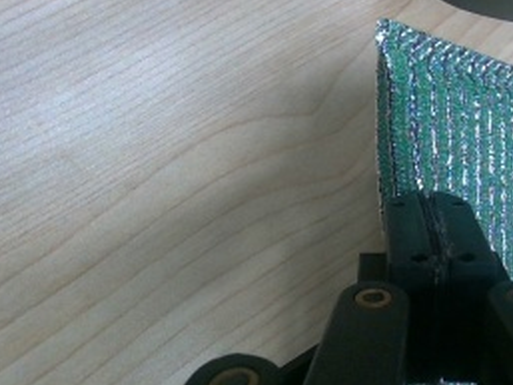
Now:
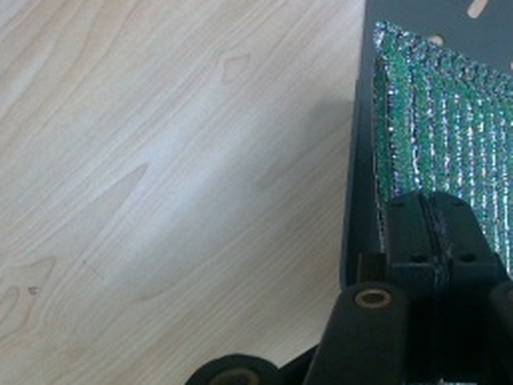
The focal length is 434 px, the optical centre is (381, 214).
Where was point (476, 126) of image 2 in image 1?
moved
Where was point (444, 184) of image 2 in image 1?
moved
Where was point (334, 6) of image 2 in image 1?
out of view
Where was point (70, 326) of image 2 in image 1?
out of view
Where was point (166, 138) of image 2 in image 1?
out of view
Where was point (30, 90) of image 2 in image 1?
out of view
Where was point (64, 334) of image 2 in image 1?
out of view
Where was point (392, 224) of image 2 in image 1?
on the gripper
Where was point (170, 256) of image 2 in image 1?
out of view
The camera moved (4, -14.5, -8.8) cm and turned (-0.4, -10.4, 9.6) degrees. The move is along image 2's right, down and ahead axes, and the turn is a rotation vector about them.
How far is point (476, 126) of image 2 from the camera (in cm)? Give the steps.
In image 1: it moved, so can't triangulate
Estimated depth ≈ 15.4 cm
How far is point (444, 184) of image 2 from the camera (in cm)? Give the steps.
In image 1: it moved, so can't triangulate
Estimated depth ≈ 13.8 cm
